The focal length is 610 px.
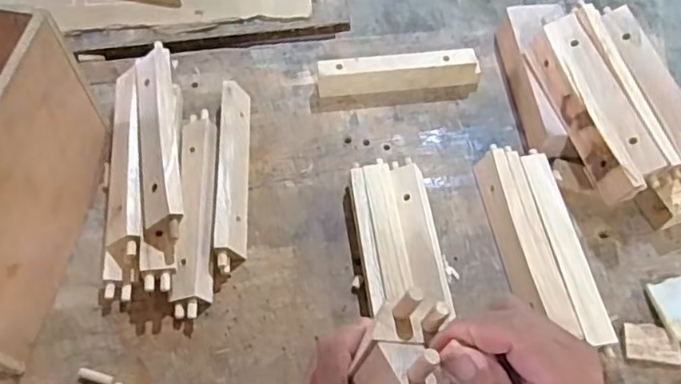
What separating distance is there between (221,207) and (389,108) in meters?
0.285

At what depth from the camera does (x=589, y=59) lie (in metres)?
0.804

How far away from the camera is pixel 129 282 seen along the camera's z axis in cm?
71.6

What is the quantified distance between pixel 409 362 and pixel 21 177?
0.471m

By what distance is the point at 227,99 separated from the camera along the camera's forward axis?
827mm

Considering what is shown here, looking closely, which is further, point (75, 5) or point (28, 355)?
point (75, 5)

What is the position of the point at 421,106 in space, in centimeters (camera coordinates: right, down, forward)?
(11.6, -12.3, 87.6)

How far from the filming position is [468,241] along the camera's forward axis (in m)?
0.771

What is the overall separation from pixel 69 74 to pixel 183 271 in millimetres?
258

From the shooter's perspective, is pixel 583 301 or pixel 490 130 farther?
pixel 490 130

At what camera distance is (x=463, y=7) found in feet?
6.678

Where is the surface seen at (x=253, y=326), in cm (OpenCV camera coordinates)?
(-10.1, 15.7, 71.4)

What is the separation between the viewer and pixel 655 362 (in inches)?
27.42

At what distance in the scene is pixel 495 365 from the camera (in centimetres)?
31.3

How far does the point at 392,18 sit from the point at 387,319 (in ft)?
5.914

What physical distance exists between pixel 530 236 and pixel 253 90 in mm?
434

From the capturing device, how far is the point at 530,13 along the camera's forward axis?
2.904 feet

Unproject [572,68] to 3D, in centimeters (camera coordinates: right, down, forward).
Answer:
(30.0, -16.0, 78.9)

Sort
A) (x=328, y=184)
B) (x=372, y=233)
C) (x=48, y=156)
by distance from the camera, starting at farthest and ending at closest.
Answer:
(x=328, y=184) → (x=372, y=233) → (x=48, y=156)

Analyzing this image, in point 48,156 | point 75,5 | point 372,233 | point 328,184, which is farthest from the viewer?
point 75,5

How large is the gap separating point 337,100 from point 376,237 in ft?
0.784

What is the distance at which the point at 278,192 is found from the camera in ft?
2.631

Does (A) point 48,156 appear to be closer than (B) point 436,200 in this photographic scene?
Yes
